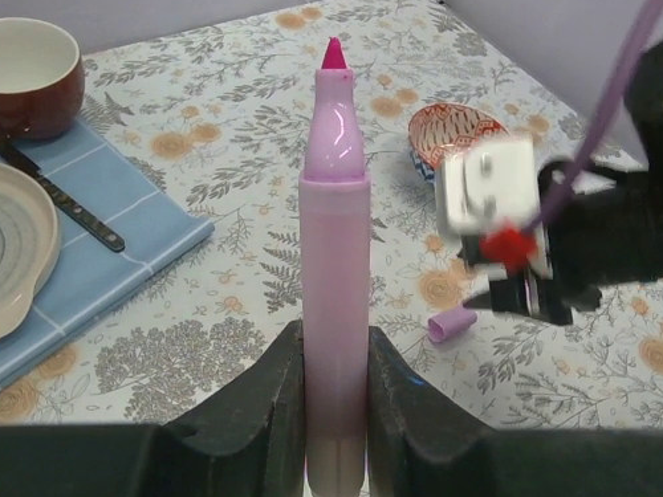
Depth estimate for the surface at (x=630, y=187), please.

267 millimeters

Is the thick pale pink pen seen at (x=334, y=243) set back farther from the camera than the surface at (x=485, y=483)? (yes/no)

yes

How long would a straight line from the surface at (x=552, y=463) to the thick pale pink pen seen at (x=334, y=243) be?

75 millimeters

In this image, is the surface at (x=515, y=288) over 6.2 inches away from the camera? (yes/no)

yes

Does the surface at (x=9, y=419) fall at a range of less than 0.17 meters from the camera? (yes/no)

no

